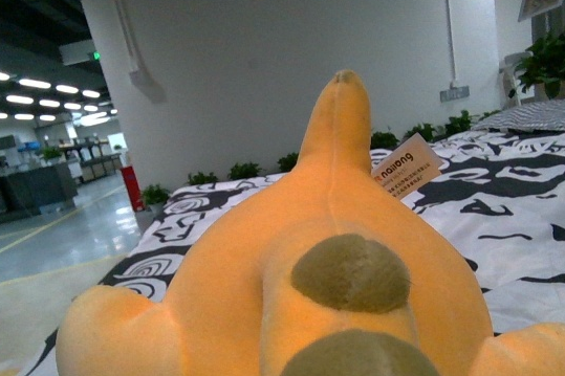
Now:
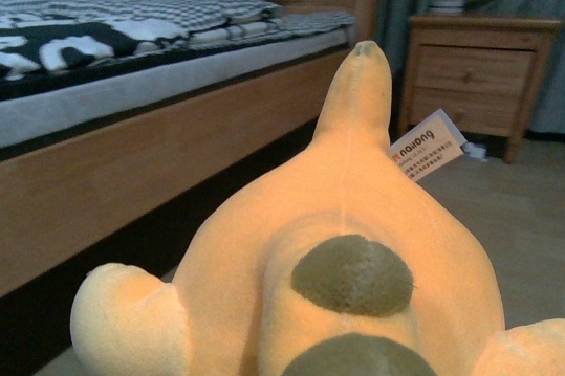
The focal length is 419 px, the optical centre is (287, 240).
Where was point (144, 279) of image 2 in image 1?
moved
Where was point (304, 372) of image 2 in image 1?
on the gripper
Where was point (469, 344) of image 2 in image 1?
moved
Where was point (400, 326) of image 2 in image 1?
on the gripper
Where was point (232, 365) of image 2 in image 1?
moved
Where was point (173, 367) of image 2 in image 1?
moved
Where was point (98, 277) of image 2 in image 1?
moved
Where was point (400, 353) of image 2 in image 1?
on the gripper
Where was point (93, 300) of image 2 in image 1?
moved
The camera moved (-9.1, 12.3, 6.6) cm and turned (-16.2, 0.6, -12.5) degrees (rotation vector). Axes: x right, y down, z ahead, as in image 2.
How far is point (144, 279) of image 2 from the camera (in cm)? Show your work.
Match in image 1: it moved, so can't triangulate
Estimated depth ≈ 14.7 cm
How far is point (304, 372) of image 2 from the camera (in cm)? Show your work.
Match in image 1: it moves with the camera, so can't triangulate
Estimated depth ≈ 6.0 cm
